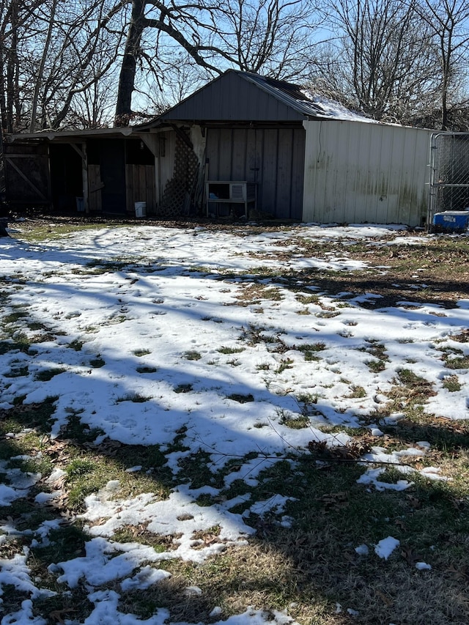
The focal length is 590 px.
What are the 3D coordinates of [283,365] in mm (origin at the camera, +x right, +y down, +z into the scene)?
(388, 420, 4664)

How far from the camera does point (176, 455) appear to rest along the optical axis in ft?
11.5

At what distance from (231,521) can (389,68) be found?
938 inches

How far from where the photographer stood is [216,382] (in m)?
4.38

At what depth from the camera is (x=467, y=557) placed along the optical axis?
8.20ft

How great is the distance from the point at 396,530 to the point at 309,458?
2.47 ft

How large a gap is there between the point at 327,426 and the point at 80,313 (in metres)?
3.50

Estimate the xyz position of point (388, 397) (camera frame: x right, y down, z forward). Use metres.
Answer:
(1.06, 0.59, 4.06)

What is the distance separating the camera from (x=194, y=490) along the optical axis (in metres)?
3.13

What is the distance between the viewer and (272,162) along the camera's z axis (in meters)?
15.3

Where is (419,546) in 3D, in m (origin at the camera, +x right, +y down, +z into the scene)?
(0.82, 1.04, 2.60)

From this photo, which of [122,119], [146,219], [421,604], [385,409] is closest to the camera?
[421,604]

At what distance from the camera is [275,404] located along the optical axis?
3998 mm

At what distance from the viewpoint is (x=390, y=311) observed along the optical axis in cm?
584

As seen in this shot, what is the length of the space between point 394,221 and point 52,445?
1096 cm

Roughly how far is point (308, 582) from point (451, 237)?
9.37 m

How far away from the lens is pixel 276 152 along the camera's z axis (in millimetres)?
15250

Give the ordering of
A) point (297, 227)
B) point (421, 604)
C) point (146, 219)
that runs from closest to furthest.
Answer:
point (421, 604) < point (297, 227) < point (146, 219)

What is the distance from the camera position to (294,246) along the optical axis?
10.4 m

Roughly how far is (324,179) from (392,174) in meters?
1.60

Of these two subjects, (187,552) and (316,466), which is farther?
(316,466)

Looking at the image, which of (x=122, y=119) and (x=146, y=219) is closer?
(x=146, y=219)

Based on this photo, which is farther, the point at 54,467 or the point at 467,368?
the point at 467,368
